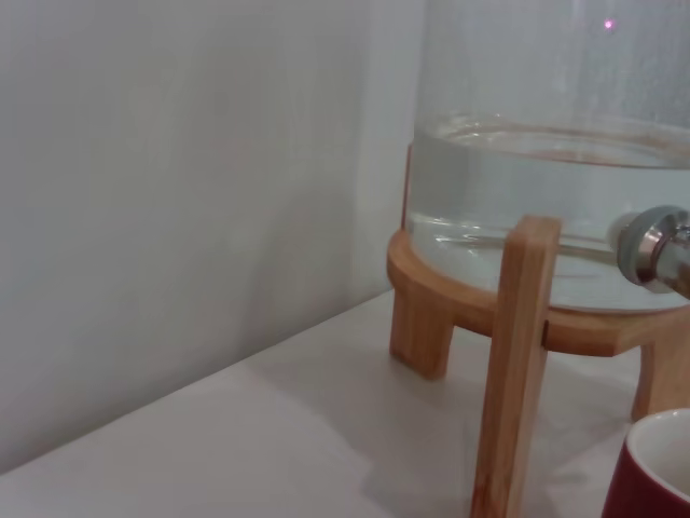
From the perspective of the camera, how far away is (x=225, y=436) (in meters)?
0.33

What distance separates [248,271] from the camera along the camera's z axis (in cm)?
40.3

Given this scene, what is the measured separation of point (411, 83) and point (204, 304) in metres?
0.22

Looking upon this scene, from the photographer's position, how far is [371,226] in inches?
19.04

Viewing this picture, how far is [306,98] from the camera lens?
39.8 cm

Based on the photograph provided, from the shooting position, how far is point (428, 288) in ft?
0.89

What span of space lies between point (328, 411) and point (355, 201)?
163mm

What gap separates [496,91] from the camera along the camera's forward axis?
0.28 meters

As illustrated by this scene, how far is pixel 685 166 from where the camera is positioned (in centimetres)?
24.0

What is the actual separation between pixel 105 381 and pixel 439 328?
0.18m

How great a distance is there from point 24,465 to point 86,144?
5.96 inches

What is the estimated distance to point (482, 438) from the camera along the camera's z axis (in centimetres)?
24.9

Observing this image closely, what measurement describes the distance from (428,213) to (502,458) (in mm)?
108

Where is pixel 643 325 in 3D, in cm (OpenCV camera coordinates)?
(11.6, 2.4, 25.3)

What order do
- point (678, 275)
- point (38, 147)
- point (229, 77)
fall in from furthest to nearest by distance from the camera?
point (229, 77) > point (38, 147) > point (678, 275)

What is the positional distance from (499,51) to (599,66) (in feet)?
0.14

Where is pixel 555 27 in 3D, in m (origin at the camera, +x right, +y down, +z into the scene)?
(0.085, -0.091, 0.258)

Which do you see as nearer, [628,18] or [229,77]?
[628,18]

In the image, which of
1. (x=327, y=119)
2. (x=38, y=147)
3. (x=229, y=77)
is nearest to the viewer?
(x=38, y=147)

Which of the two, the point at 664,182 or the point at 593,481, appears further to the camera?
the point at 593,481

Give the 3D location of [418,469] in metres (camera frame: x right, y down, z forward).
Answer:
(0.039, 0.100, 0.318)

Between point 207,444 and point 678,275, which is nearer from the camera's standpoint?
point 678,275

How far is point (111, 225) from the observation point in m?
0.33
